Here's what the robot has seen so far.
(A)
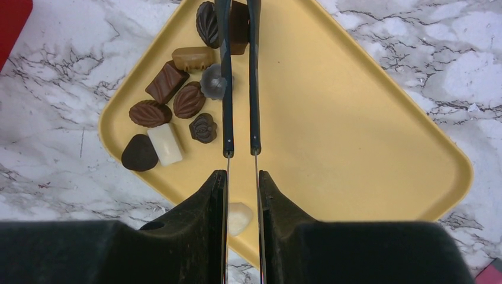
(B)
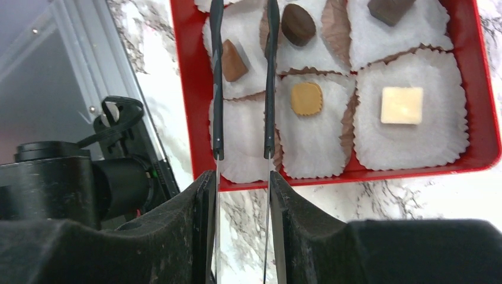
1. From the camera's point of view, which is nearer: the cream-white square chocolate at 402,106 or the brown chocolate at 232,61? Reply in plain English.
The cream-white square chocolate is nearer the lens.
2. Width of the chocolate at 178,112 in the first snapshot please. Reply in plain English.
32 millimetres or so.
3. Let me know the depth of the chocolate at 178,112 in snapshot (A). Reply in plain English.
Maybe 226 millimetres.
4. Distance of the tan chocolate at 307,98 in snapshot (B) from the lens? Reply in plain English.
Estimated at 214 millimetres.
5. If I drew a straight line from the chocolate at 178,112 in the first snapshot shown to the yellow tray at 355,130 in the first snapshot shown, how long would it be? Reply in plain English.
Around 163 millimetres.
